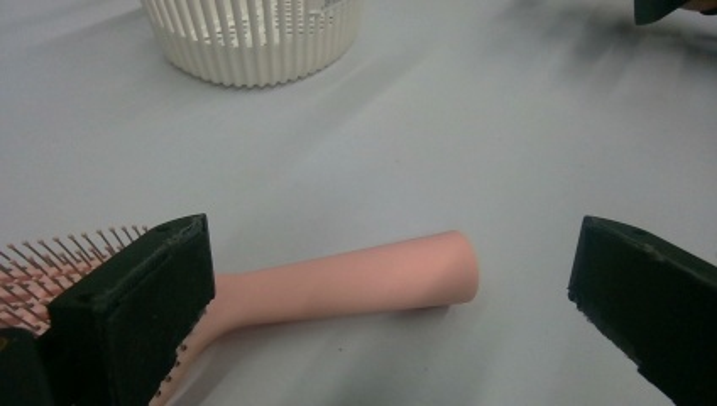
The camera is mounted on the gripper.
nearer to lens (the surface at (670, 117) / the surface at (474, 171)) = surface at (474, 171)
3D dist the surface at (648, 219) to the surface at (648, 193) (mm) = 21
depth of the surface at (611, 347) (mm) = 161
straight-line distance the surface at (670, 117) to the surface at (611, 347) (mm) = 206
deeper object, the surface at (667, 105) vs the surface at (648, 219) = surface at (667, 105)
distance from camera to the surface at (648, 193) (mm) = 220
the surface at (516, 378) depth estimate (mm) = 149
